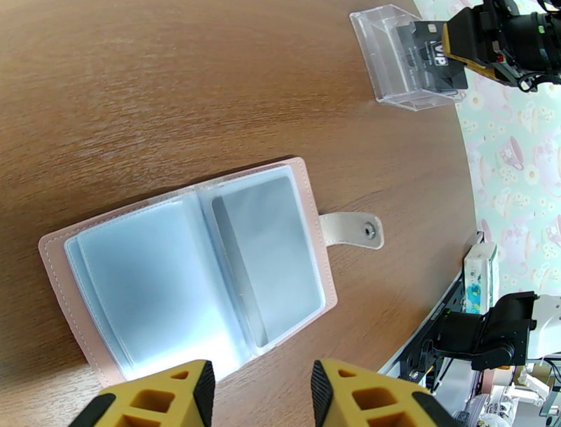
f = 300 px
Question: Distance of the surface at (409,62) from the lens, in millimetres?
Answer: 231 millimetres.

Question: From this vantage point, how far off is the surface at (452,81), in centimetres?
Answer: I'd estimate 22.0 centimetres.

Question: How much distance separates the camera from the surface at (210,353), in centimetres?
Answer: Around 14.1 centimetres.

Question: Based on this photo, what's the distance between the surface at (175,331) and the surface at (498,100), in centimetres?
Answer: Around 59.3 centimetres, point to point.

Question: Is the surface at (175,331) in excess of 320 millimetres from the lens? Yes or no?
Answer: no

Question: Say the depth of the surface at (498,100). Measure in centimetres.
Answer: 36.6 centimetres from the camera.

